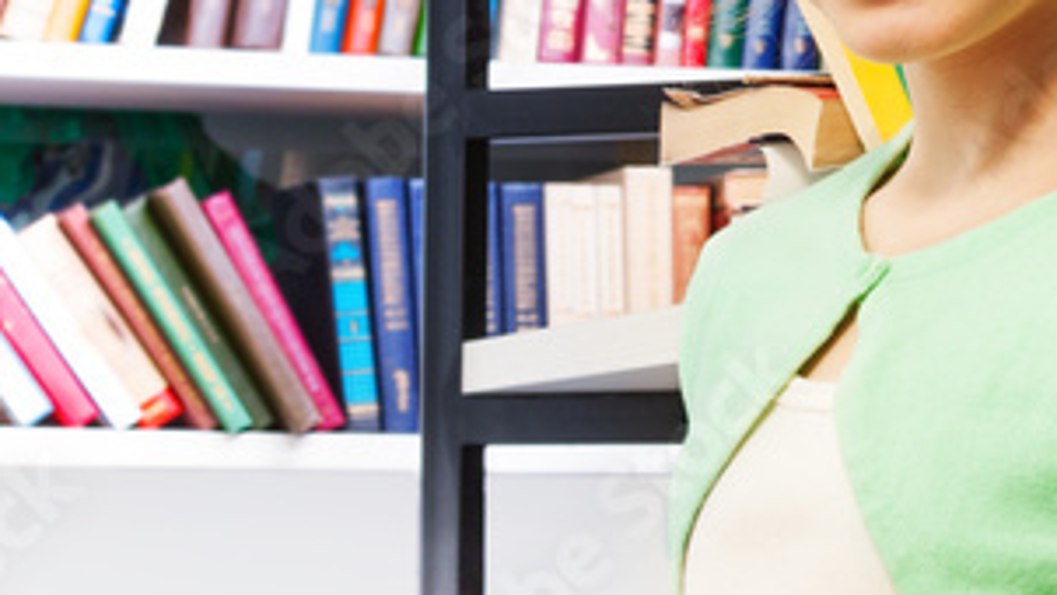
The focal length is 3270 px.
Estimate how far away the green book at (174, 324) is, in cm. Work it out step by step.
Edge pixels: (109, 201), (250, 431)
Real span ≈ 23.7 cm
Apparent span = √((250 − 109)² + (431 − 201)²) = 270 px
Depth = focal length × real span ÷ apparent span = 3270 × 23.7 ÷ 270 = 287.0 cm
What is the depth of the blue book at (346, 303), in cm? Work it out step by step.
Edge pixels: (338, 177), (362, 430)
Real span ≈ 22.9 cm
Apparent span = √((362 − 338)² + (430 − 177)²) = 254 px
Depth = focal length × real span ÷ apparent span = 3270 × 22.9 ÷ 254 = 294.8 cm
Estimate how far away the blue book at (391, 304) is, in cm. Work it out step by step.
Edge pixels: (384, 176), (403, 432)
Real span ≈ 23.3 cm
Apparent span = √((403 − 384)² + (432 − 176)²) = 257 px
Depth = focal length × real span ÷ apparent span = 3270 × 23.3 ÷ 257 = 296.5 cm
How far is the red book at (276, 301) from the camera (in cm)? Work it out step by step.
Edge pixels: (212, 192), (339, 430)
Real span ≈ 24.0 cm
Apparent span = √((339 − 212)² + (430 − 192)²) = 270 px
Depth = focal length × real span ÷ apparent span = 3270 × 24.0 ÷ 270 = 290.7 cm
